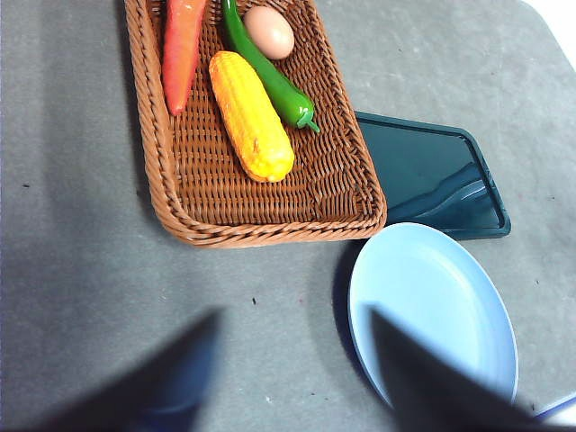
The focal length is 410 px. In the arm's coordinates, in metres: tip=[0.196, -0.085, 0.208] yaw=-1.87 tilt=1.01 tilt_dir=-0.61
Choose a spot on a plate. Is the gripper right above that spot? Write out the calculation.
Plate: at (432, 307)
Where the gripper would land: (167, 408)
Offset right in the image ≈ 0.247 m
Offset up in the image ≈ 0.108 m
Image right, in the arm's axes = (cos(yaw), sin(yaw)) = (cos(-1.87), sin(-1.87)) = (-0.295, -0.956)
Image up, in the arm's axes = (-sin(yaw), cos(yaw)) = (0.956, -0.295)
Move = offset right × image right + offset up × image up = 0.247 × (-0.295, -0.956) + 0.108 × (0.956, -0.295) = (0.030, -0.268) m
New position = tip + move = (0.196, -0.085) + (0.030, -0.268) = (0.226, -0.353) m
Length of the move = √(0.030² + (-0.268)²) = 0.270 m
Lined up (within 0.02 m)? 0.270 ≥ 0.02, so no
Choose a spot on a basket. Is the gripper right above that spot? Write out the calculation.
Basket: at (262, 193)
Where the gripper would land: (167, 408)
Offset right in the image ≈ 0.050 m
Offset up in the image ≈ 0.175 m
Image right, in the arm's axes = (cos(yaw), sin(yaw)) = (cos(-1.87), sin(-1.87)) = (-0.295, -0.956)
Image up, in the arm's axes = (-sin(yaw), cos(yaw)) = (0.956, -0.295)
Move = offset right × image right + offset up × image up = 0.050 × (-0.295, -0.956) + 0.175 × (0.956, -0.295) = (0.153, -0.099) m
New position = tip + move = (0.196, -0.085) + (0.153, -0.099) = (0.349, -0.184) m
Length of the move = √(0.153² + (-0.099)²) = 0.182 m
Lined up (within 0.02 m)? 0.182 ≥ 0.02, so no
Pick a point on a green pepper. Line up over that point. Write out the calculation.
Green pepper: at (271, 76)
Where the gripper would land: (167, 408)
Offset right in the image ≈ 0.039 m
Offset up in the image ≈ 0.286 m
Image right, in the arm's axes = (cos(yaw), sin(yaw)) = (cos(-1.87), sin(-1.87)) = (-0.295, -0.956)
Image up, in the arm's axes = (-sin(yaw), cos(yaw)) = (0.956, -0.295)
Move = offset right × image right + offset up × image up = 0.039 × (-0.295, -0.956) + 0.286 × (0.956, -0.295) = (0.262, -0.122) m
New position = tip + move = (0.196, -0.085) + (0.262, -0.122) = (0.458, -0.207) m
Length of the move = √(0.262² + (-0.122)²) = 0.289 m
Lined up to begin with (within 0.02 m)? 0.289 ≥ 0.02, so no
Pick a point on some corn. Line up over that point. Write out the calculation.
Corn: at (250, 116)
Where the gripper would land: (167, 408)
Offset right in the image ≈ 0.018 m
Offset up in the image ≈ 0.211 m
Image right, in the arm's axes = (cos(yaw), sin(yaw)) = (cos(-1.87), sin(-1.87)) = (-0.295, -0.956)
Image up, in the arm's axes = (-sin(yaw), cos(yaw)) = (0.956, -0.295)
Move = offset right × image right + offset up × image up = 0.018 × (-0.295, -0.956) + 0.211 × (0.956, -0.295) = (0.196, -0.079) m
New position = tip + move = (0.196, -0.085) + (0.196, -0.079) = (0.392, -0.164) m
Length of the move = √(0.196² + (-0.079)²) = 0.211 m
Lined up to begin with (within 0.02 m)? 0.211 ≥ 0.02, so no
